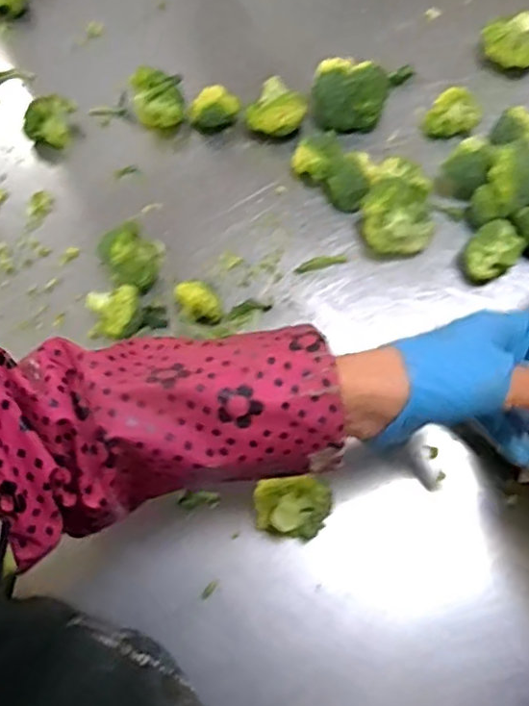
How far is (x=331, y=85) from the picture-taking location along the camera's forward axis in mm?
572

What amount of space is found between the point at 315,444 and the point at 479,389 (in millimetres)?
89

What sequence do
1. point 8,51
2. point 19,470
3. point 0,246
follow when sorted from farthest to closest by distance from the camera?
1. point 8,51
2. point 0,246
3. point 19,470

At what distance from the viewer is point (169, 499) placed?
1.652 ft

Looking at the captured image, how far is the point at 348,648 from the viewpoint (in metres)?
0.477

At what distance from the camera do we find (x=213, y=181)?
0.595 meters

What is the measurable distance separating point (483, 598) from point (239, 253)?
354 mm

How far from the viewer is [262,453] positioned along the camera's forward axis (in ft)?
1.070

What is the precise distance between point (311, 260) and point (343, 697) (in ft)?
1.180

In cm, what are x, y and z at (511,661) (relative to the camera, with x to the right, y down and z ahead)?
(18.4, 22.9, 46.1)

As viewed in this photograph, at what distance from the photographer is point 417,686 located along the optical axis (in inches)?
18.40

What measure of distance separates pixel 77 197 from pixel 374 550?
0.425 meters

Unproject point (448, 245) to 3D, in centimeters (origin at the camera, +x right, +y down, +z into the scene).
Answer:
(17.2, -10.1, 56.6)

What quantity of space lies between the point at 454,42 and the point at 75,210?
1.394 ft

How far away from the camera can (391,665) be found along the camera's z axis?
1.551 feet

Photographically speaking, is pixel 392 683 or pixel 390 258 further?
pixel 390 258

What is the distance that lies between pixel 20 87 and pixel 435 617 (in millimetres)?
640

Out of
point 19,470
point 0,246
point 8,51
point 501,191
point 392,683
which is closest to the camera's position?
point 19,470

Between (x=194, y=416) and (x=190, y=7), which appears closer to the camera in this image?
(x=194, y=416)

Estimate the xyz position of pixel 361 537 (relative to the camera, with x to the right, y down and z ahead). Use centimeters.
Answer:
(7.9, 15.0, 50.2)

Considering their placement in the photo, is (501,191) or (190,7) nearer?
(501,191)

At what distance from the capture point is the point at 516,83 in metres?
0.606

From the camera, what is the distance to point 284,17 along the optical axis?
0.650 meters
